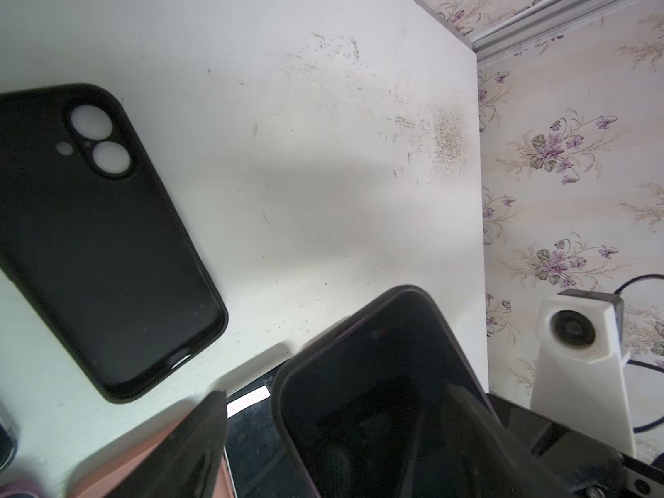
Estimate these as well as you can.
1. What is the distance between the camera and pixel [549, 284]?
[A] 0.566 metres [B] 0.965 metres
A
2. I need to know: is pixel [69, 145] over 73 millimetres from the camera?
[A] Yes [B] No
A
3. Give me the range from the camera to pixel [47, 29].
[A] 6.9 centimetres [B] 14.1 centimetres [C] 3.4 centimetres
B
